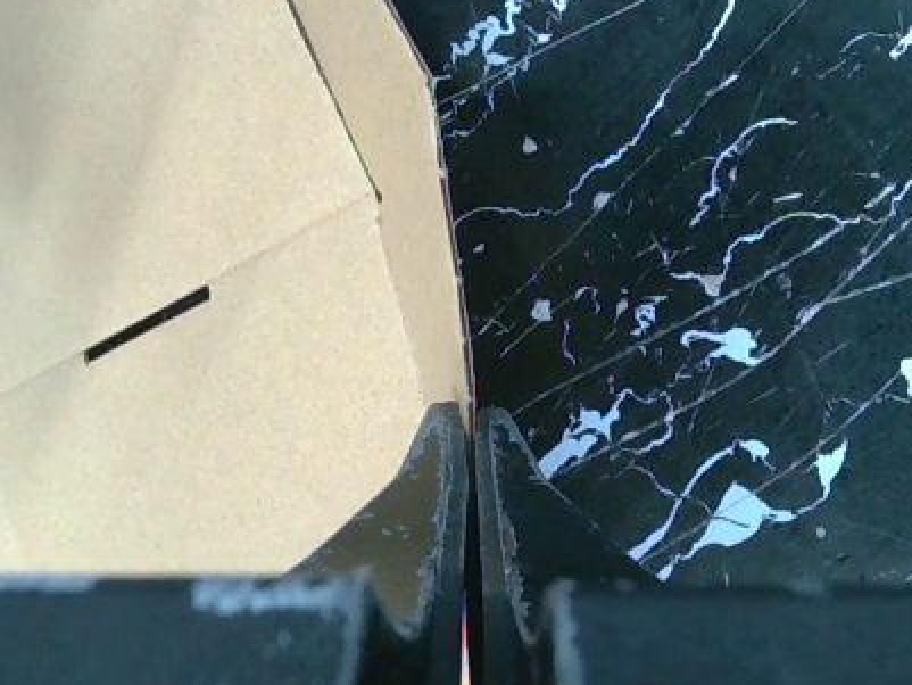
**distance from fingertips to the paper box near 133,121 in centimeters?**
approx. 15.0 cm

